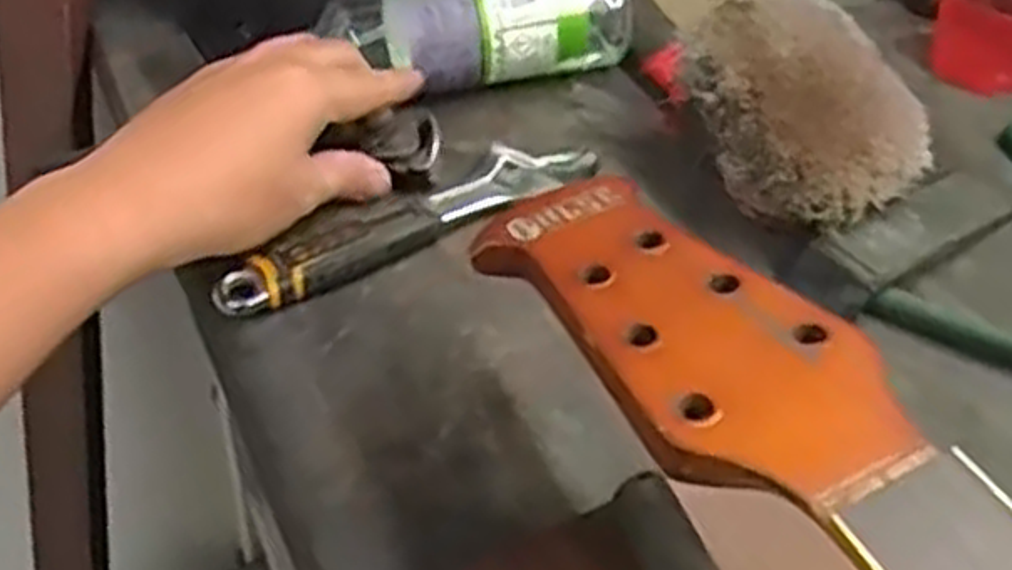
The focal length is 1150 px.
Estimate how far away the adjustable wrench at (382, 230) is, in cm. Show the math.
Opposite edges: (219, 312), (585, 150)
True span across the view ≈ 19.5 cm
Span in the image = √((585 - 219)² + (312 - 150)²) = 400 px
Distance from the camera = focal length × true span / span in the image = 1150 × 19.5 / 400 = 56.1 cm
